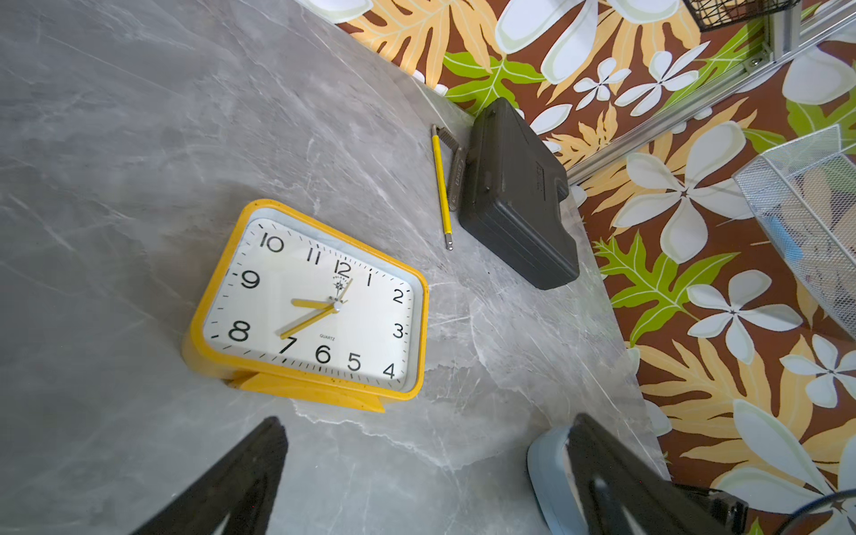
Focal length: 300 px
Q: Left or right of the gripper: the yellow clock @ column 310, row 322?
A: left
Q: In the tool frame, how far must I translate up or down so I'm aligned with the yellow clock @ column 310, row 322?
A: down 3.0 cm
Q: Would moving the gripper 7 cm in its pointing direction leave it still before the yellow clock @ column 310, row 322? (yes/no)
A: yes
